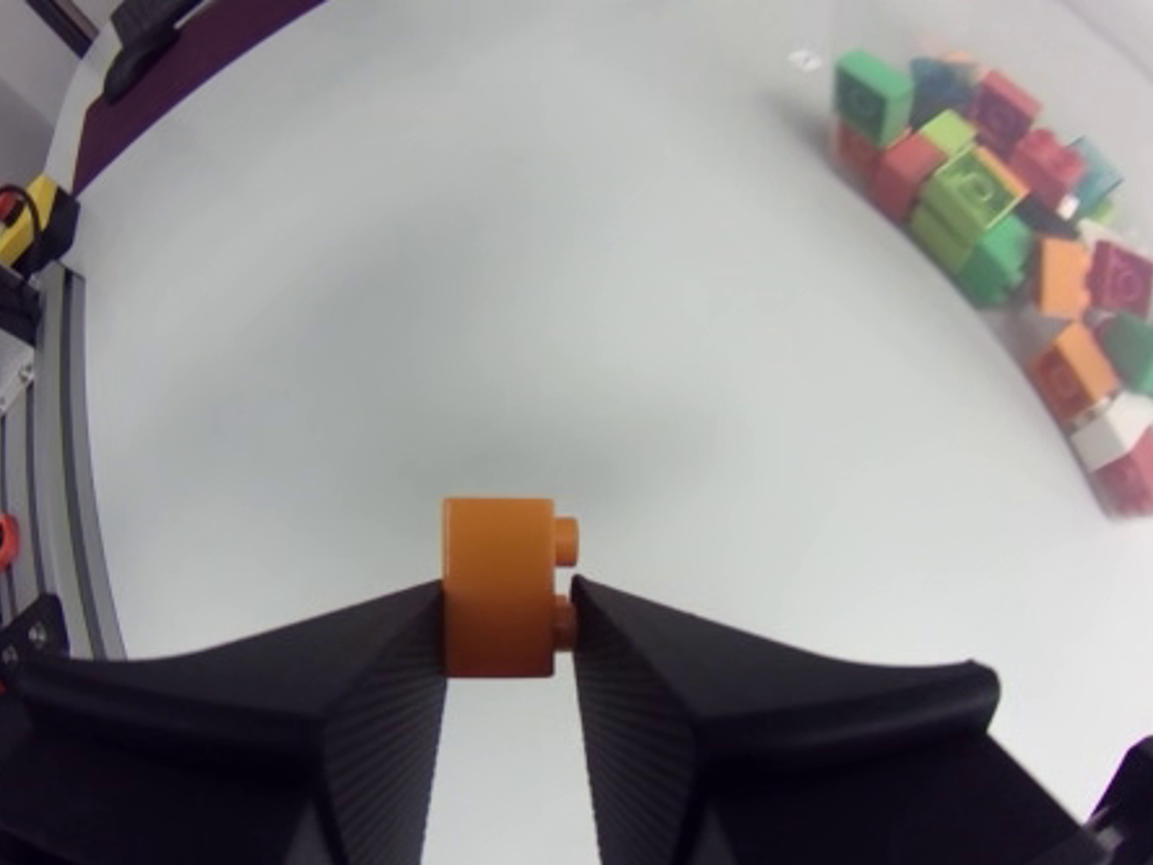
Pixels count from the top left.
Q1. How far should the jaws open to grab the single orange brick seen at (499,585), in m?
A1. 0.019 metres.

